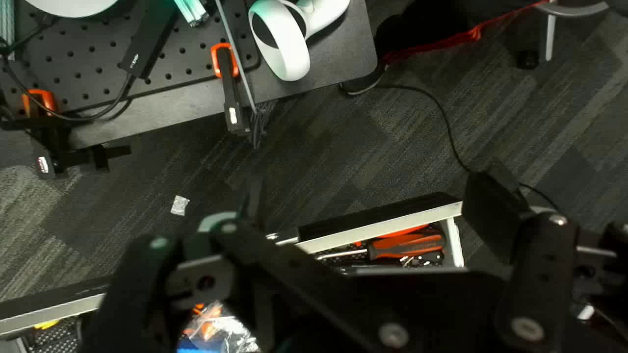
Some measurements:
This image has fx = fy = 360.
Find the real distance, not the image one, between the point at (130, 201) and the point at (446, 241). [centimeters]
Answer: About 111.3 cm.
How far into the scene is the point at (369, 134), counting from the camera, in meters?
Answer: About 1.280 m.
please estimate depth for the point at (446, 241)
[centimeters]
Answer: About 49.8 cm.
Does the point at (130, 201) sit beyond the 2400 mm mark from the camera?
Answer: No.
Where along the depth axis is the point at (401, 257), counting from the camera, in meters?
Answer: About 0.498 m.
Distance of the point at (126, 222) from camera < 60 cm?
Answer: No.
